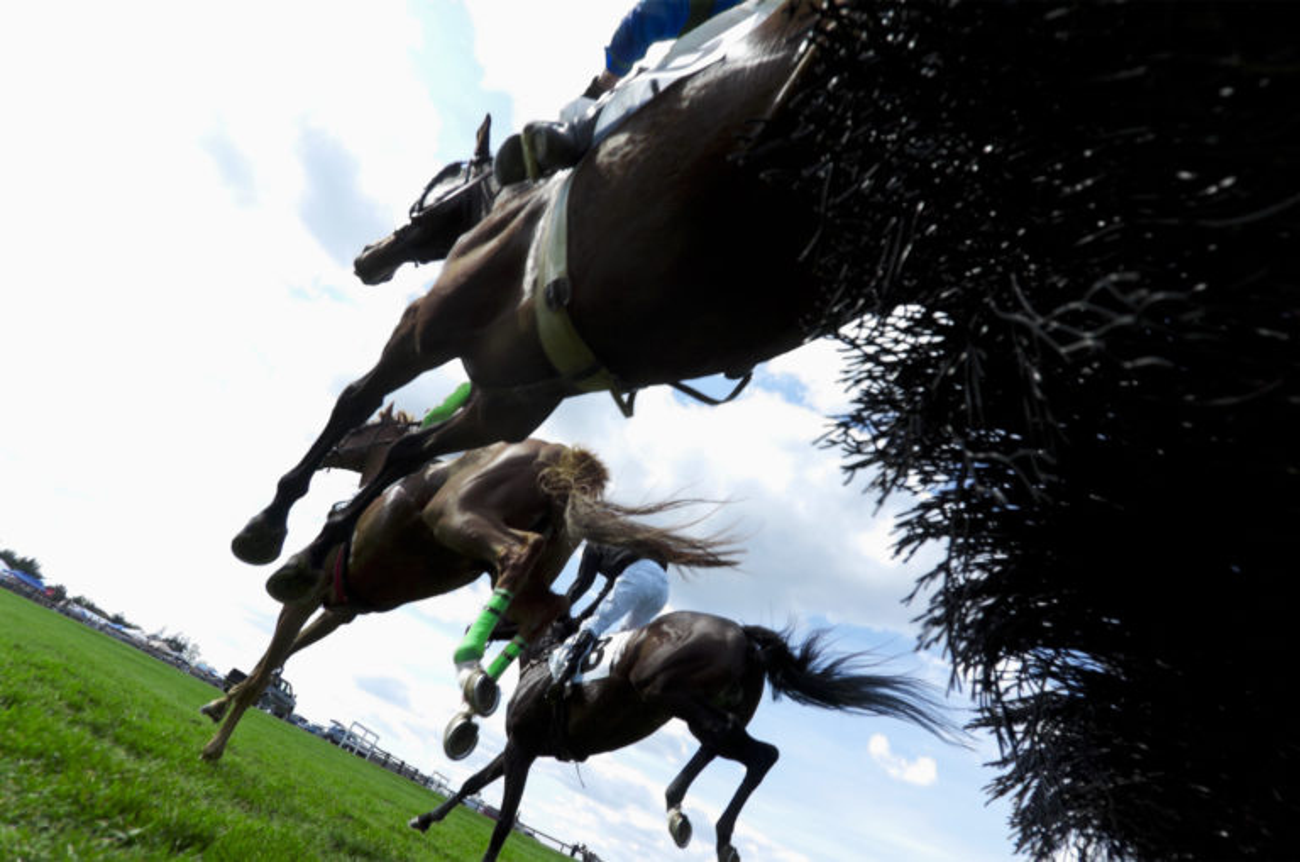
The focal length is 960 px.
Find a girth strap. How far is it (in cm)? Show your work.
Location: (562, 324)
Endpoints: (537, 232), (633, 405)
Size in the image = sqrt((633 - 537)**2 + (405 - 232)**2) = 198 px
True size ~ 49.5 cm
Distance from the camera = focal length * true size / size in the image = 960 * 49.5 / 198 = 240.0 cm
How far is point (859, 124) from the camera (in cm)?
168.2
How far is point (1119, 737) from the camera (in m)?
1.80
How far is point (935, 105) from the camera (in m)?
1.58
